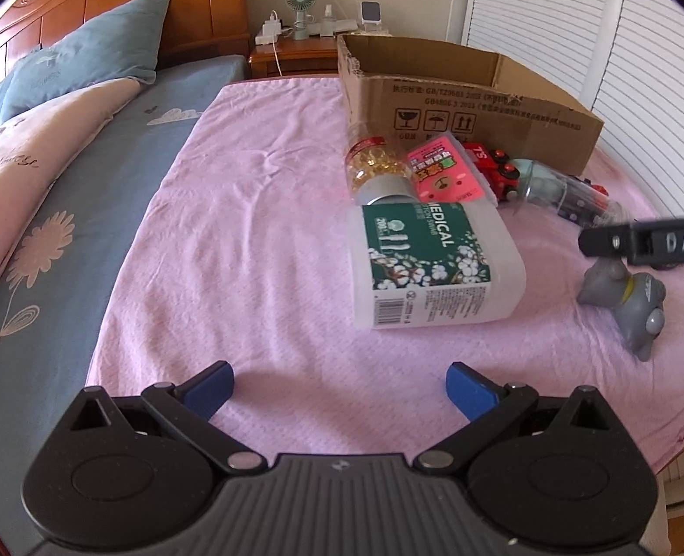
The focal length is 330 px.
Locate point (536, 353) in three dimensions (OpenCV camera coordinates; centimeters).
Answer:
(10.9, 4.2, 15.6)

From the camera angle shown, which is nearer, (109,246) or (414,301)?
(414,301)

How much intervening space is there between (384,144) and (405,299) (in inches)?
4.57

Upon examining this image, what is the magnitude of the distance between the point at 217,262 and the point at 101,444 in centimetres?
15.2

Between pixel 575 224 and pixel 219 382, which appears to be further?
pixel 575 224

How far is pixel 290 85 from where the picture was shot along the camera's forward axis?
0.387 metres

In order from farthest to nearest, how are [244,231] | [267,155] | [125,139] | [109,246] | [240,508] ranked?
1. [125,139]
2. [109,246]
3. [267,155]
4. [244,231]
5. [240,508]

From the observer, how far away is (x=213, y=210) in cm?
22.5

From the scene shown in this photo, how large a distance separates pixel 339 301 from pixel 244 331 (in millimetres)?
54

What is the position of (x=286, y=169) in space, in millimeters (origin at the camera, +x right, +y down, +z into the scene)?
(-45, -89, 255)

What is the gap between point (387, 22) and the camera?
0.994 m

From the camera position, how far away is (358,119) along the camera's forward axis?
230mm

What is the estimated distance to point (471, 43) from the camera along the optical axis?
974 mm

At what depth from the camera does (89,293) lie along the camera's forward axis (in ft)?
0.898

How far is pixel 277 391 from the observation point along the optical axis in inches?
5.70

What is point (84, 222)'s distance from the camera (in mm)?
342

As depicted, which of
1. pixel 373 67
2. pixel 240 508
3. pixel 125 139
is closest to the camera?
pixel 240 508

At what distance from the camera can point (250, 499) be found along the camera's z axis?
46 mm

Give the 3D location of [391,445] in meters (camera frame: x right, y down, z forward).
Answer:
(0.022, 0.074, 0.129)

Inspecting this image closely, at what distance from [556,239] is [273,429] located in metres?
0.236

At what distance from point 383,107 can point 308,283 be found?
145 millimetres

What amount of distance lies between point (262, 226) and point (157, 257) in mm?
77

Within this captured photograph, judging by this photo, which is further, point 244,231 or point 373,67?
point 373,67
